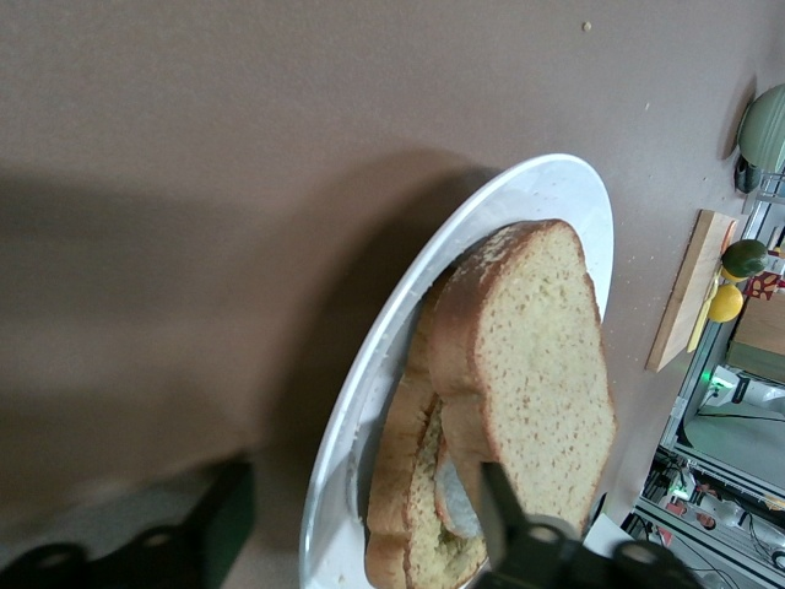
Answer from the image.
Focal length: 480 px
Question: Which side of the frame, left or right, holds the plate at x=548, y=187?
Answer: right

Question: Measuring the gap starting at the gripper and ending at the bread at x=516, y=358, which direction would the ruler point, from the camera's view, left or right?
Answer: right

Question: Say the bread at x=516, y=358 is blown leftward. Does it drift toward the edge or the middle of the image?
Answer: the middle

